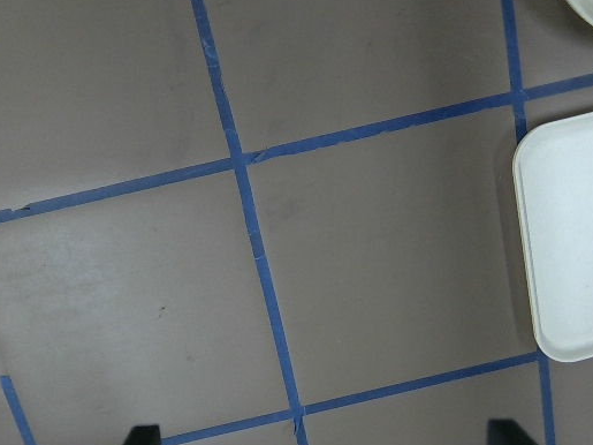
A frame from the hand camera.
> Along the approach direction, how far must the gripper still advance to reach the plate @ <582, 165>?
31.2 cm
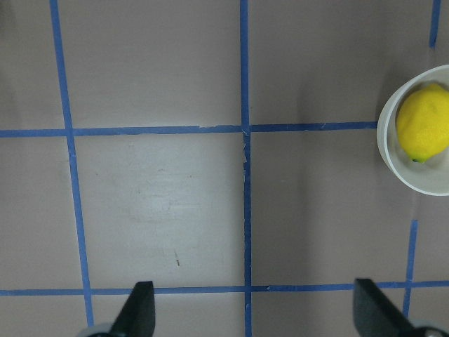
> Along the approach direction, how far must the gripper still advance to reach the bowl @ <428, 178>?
27.8 cm
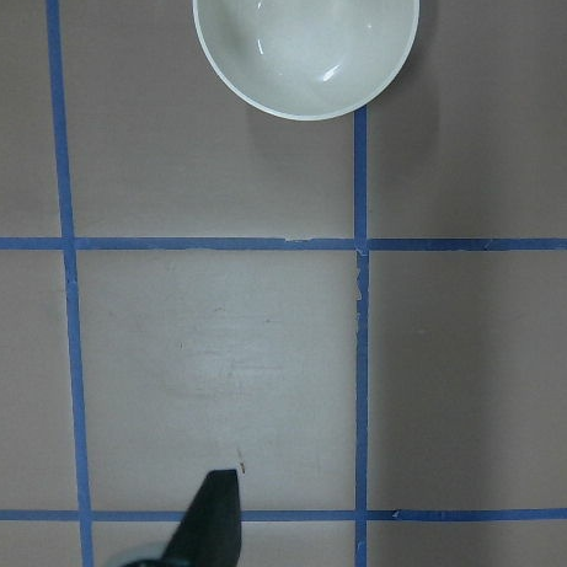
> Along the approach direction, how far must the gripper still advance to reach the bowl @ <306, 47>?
31.0 cm
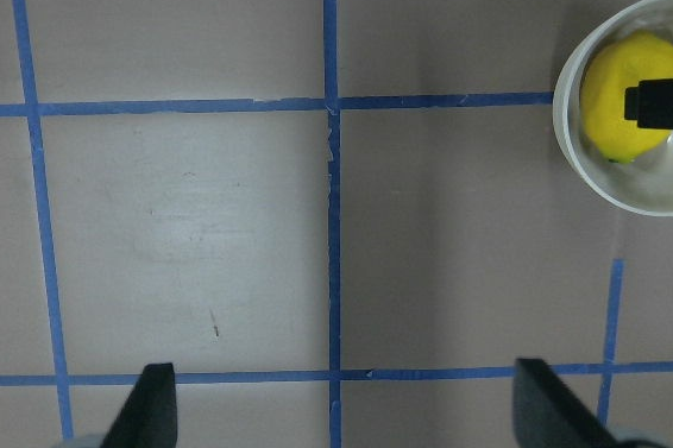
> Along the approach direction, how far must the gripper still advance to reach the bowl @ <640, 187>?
28.8 cm
